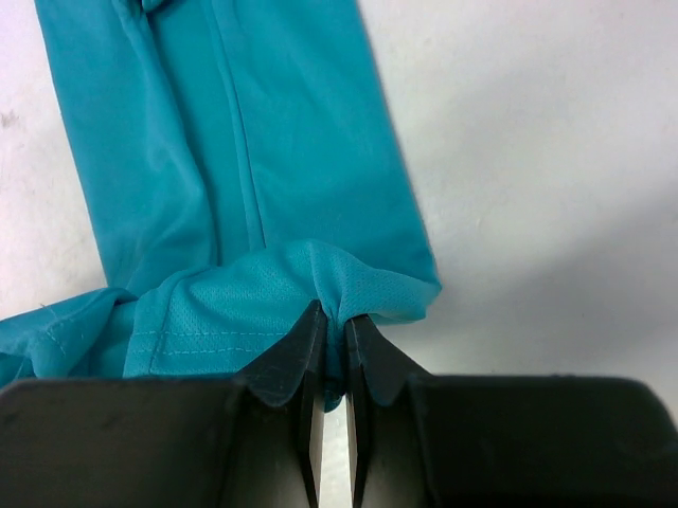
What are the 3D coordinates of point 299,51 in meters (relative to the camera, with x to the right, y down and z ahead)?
(-0.024, -0.126, 0.260)

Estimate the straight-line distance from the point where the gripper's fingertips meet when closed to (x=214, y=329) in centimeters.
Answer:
4.8

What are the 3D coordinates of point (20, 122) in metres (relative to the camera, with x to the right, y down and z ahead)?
(-0.254, -0.105, 0.331)

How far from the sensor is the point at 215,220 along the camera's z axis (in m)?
0.276

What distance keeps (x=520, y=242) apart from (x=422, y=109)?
3.71 inches

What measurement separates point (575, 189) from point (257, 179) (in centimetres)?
18.3

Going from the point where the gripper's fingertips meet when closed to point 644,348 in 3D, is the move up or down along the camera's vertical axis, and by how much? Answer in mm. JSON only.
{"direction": "down", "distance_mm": 30}

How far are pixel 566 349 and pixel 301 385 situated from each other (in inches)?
7.65

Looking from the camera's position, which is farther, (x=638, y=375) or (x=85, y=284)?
(x=85, y=284)

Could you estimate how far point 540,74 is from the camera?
0.736ft

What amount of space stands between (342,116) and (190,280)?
0.136 metres

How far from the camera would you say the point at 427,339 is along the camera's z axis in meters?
0.238

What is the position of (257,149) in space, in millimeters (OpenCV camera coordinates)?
(-50, -66, 267)

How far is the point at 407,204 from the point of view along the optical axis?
24.1 centimetres

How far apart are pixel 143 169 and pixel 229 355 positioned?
0.189m

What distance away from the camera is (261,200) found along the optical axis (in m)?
0.264

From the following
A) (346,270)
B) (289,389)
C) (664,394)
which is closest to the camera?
(289,389)

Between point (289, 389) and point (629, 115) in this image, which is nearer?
point (289, 389)

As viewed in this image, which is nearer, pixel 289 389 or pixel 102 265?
pixel 289 389

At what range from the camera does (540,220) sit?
22.3 centimetres

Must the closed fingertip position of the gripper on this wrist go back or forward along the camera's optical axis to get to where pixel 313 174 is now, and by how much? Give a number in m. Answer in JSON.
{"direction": "forward", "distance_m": 0.107}

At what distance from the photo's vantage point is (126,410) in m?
0.032

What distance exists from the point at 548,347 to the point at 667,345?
54 mm

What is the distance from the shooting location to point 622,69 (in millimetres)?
213

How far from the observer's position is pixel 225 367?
15.9 cm

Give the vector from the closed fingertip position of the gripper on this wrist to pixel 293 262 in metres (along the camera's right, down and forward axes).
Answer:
(-0.014, -0.015, 0.012)

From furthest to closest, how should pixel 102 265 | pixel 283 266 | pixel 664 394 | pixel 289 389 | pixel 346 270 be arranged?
1. pixel 102 265
2. pixel 664 394
3. pixel 283 266
4. pixel 346 270
5. pixel 289 389
